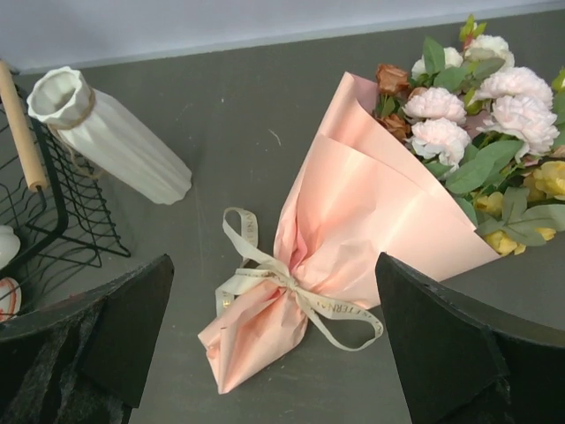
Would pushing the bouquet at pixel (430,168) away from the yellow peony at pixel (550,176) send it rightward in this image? no
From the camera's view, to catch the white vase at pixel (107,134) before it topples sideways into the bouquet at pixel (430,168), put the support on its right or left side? right
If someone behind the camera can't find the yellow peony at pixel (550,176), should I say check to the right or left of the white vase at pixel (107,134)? right
